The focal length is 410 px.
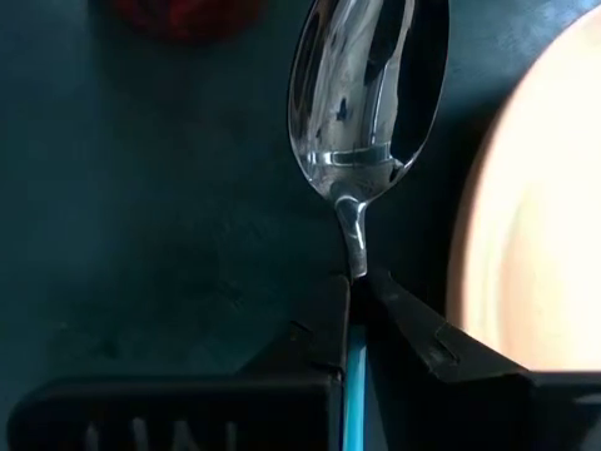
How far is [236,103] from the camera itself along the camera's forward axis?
0.445 feet

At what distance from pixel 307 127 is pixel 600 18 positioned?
0.111 metres

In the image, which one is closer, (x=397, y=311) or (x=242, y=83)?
(x=397, y=311)

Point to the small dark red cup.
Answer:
(184, 16)

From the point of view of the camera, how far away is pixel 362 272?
102 millimetres

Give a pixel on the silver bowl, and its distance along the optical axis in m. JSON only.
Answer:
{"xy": [366, 93], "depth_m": 0.105}

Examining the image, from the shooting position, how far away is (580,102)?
149 millimetres

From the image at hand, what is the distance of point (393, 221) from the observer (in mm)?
145

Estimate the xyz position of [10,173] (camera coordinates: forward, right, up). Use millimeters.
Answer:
(123, -84, 15)

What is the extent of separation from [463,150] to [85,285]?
13.7cm

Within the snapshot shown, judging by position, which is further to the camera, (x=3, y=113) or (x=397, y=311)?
(x=3, y=113)

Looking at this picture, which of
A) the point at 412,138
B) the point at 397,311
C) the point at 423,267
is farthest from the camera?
the point at 423,267

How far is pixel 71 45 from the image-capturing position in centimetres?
12.8

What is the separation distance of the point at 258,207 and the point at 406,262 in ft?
0.183

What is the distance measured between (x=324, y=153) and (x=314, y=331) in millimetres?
52

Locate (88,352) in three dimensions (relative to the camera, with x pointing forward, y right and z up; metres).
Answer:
(0.122, -0.062, -0.037)

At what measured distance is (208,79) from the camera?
134 millimetres

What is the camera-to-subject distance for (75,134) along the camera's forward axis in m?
0.128

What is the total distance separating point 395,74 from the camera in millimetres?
105
